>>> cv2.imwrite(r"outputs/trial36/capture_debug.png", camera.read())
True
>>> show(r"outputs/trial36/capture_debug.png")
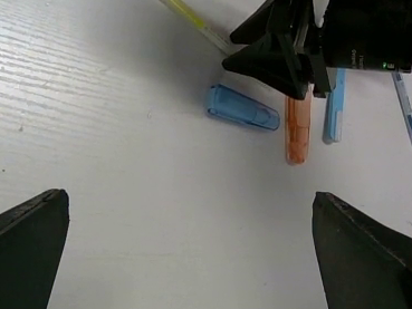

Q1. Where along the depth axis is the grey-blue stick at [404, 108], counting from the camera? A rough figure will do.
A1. approximately 580 millimeters

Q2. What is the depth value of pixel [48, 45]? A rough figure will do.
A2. approximately 301 millimeters

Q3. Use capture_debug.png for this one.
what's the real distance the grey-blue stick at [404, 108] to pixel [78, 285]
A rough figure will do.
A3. approximately 471 millimeters

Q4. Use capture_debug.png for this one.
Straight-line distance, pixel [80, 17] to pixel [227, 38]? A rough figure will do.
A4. approximately 137 millimeters

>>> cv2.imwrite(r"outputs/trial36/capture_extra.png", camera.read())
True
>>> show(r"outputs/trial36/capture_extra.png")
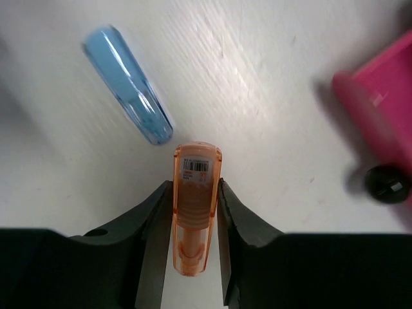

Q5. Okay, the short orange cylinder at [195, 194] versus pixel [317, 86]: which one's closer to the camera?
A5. the short orange cylinder at [195, 194]

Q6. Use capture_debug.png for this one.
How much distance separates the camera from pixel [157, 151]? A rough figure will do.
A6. approximately 352 millimeters

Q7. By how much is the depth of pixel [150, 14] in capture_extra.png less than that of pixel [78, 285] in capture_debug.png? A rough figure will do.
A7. 138 millimeters

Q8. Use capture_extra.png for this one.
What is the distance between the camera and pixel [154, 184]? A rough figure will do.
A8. approximately 199 millimeters

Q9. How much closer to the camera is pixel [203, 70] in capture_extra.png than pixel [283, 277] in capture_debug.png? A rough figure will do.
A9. 256 millimeters

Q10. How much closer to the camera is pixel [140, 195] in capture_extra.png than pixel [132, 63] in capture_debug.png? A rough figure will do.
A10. 139 millimeters

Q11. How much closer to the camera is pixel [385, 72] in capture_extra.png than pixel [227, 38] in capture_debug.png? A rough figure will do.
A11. 225 millimeters

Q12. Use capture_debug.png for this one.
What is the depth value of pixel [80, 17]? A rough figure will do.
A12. approximately 315 millimeters

